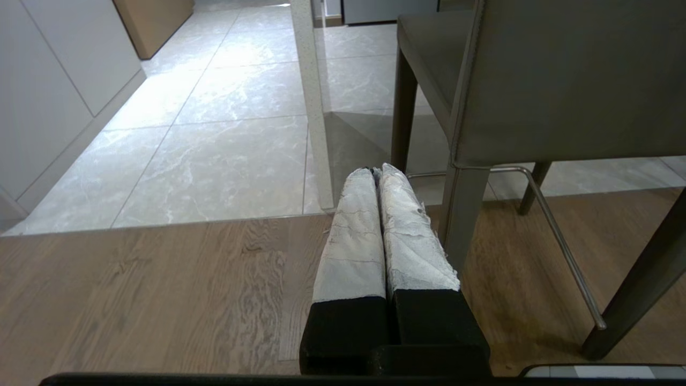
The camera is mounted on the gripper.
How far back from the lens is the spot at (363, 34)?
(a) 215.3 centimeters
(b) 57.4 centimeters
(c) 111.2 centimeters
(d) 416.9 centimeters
(a) 215.3 centimeters
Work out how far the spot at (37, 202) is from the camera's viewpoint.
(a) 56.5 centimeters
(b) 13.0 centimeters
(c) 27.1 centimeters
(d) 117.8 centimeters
(d) 117.8 centimeters
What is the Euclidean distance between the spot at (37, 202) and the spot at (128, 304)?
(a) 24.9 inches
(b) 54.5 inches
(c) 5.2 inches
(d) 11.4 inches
(a) 24.9 inches
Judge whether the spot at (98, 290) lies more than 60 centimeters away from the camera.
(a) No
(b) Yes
(b) Yes
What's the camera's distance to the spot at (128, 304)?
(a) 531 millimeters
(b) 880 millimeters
(b) 880 millimeters
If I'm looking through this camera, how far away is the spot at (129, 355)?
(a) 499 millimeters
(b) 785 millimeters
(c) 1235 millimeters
(b) 785 millimeters
